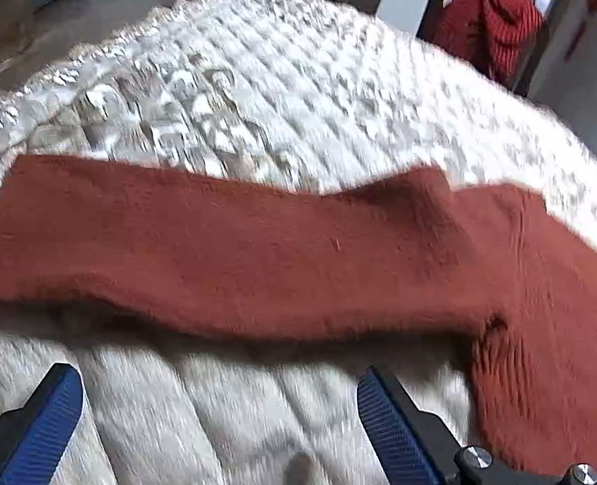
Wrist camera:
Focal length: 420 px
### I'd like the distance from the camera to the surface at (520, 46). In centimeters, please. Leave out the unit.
103.4

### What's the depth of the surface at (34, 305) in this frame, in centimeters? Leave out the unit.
12.1

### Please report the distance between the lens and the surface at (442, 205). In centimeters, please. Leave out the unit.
19.0

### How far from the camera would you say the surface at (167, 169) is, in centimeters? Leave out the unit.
17.3

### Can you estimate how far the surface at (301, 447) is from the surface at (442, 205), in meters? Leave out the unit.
0.124

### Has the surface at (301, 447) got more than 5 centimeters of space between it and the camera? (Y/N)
Y

